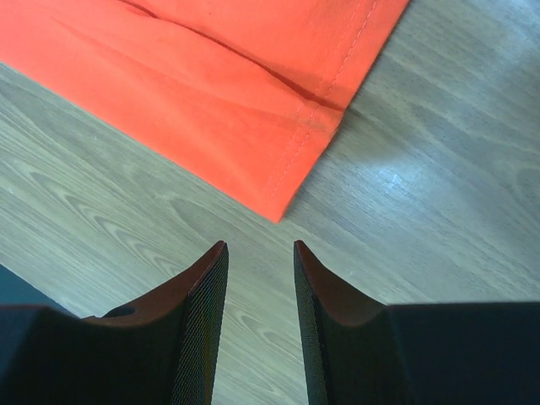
end effector tip to the orange-red cloth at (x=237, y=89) distance (millimeters): 86
